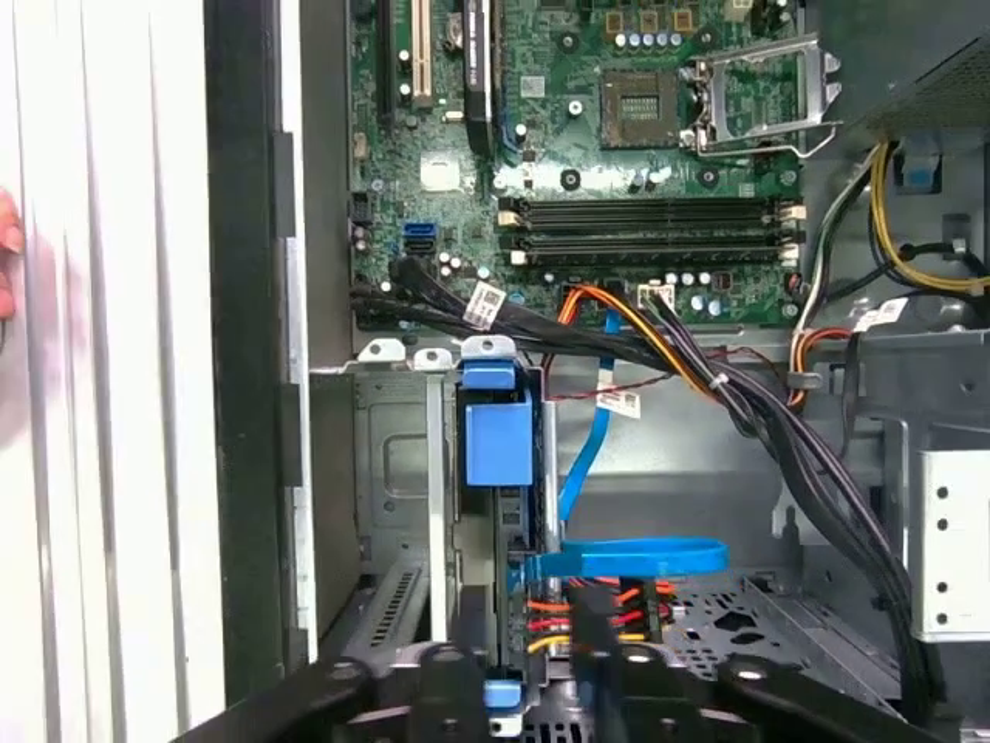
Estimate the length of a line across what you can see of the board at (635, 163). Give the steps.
Actual size ≈ 24.2 cm
Opposite edges: (351, 163), (795, 163)
Apparent size = 795 - 351 = 444 px
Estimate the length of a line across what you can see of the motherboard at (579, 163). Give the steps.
Actual size ≈ 24.3 cm
Opposite edges: (351, 163), (797, 163)
Apparent size = 797 - 351 = 446 px
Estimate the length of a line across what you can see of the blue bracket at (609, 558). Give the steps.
Actual size ≈ 6.9 cm
Opposite edges: (527, 561), (727, 556)
Apparent size = √((727 - 527)² + (561 - 556)²) = 200 px
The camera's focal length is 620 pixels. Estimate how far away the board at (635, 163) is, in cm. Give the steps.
Depth = focal length × actual size / apparent size = 620 × 24.2 / 444 = 33.8 cm
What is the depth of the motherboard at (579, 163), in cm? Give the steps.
Depth = focal length × actual size / apparent size = 620 × 24.3 / 446 = 33.8 cm
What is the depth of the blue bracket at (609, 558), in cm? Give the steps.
Depth = focal length × actual size / apparent size = 620 × 6.9 / 200 = 21.4 cm
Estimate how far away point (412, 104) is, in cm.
33.4
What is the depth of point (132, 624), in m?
0.365
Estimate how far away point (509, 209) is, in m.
0.322
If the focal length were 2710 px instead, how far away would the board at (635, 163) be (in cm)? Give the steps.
Depth = focal length × actual size / apparent size = 2710 × 24.2 / 444 = 147.7 cm
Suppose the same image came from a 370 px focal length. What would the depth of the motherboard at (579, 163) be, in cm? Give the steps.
Depth = focal length × actual size / apparent size = 370 × 24.3 / 446 = 20.2 cm
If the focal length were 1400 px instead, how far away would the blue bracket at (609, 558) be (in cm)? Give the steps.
Depth = focal length × actual size / apparent size = 1400 × 6.9 / 200 = 48.3 cm
